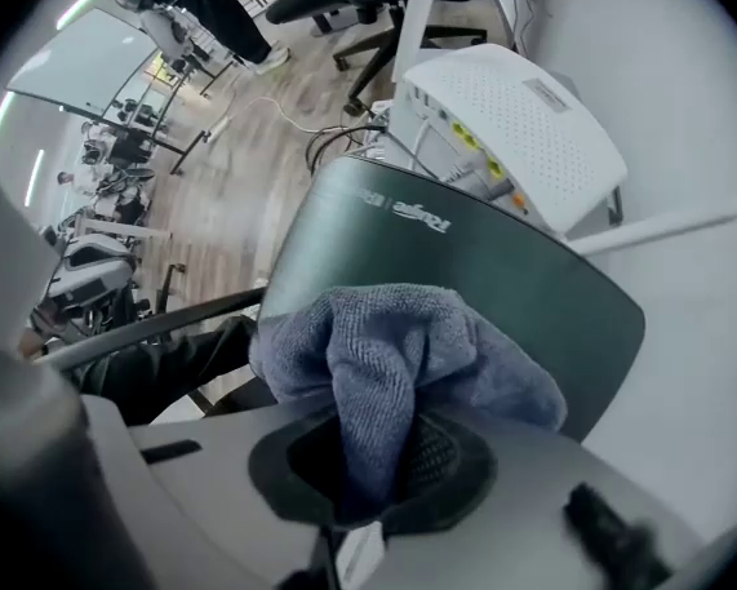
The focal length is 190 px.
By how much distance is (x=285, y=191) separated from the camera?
0.690 meters

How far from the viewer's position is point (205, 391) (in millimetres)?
1001

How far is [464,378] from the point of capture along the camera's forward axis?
87mm

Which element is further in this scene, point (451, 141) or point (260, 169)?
point (260, 169)

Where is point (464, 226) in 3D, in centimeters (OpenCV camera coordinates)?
(4.9, -3.6, 9.2)

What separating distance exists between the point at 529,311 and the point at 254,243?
2.966 ft

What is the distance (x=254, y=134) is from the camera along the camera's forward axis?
2.594 ft

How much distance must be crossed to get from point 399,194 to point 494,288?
0.072 meters

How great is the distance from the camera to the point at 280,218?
69.7 centimetres

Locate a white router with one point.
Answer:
(510,124)

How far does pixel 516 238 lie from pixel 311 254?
4.57 inches

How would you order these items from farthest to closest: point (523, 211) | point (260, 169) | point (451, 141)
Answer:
point (260, 169) > point (451, 141) > point (523, 211)

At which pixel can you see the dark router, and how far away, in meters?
(504,273), 0.087 meters

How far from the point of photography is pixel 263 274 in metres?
0.733

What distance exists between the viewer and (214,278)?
87.2 centimetres

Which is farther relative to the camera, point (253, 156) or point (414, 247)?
point (253, 156)

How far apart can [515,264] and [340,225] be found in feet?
0.326

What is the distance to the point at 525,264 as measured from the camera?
83mm

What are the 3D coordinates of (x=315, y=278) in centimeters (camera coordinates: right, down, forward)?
(-3.2, -1.0, 11.4)

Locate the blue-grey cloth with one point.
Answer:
(399, 351)
